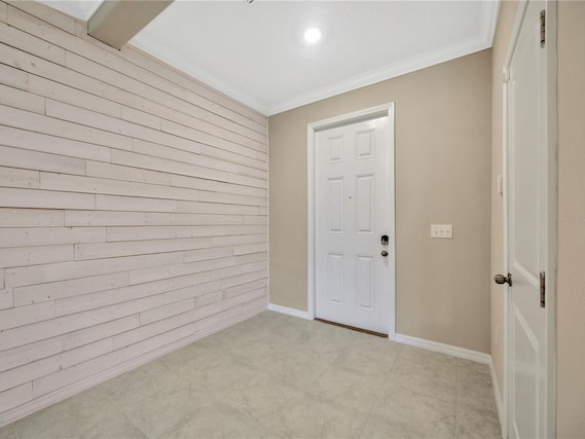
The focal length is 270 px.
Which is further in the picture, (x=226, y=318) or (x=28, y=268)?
(x=226, y=318)

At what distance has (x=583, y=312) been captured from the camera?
690 mm

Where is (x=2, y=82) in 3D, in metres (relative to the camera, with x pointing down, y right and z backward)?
(-0.80, -1.70, -1.46)

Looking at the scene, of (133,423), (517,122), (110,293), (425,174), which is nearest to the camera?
(517,122)

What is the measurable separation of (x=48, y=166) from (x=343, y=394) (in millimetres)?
2486

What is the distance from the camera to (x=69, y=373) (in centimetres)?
173

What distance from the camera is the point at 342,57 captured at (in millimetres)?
2490

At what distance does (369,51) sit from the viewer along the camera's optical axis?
242cm

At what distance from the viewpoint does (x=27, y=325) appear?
1.55 m

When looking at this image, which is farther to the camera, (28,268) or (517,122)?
(28,268)

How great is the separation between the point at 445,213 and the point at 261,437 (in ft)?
7.23

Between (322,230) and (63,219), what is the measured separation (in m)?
2.41

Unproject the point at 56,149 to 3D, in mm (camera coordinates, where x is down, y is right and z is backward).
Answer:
(-461, -1559, -1664)

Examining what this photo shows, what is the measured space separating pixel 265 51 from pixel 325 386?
282 cm

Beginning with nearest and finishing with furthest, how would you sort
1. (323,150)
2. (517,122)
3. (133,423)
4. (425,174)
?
(517,122)
(133,423)
(425,174)
(323,150)

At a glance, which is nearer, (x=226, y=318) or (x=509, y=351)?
(x=509, y=351)

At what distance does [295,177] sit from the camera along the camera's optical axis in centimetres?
333

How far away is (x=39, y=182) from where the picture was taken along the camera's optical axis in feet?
5.23

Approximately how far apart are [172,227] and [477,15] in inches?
116

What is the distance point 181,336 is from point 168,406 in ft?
2.68

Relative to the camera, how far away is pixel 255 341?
2613 millimetres

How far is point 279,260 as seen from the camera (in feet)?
11.4

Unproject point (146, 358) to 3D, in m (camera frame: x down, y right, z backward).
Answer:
(1.17, -1.24, -2.18)
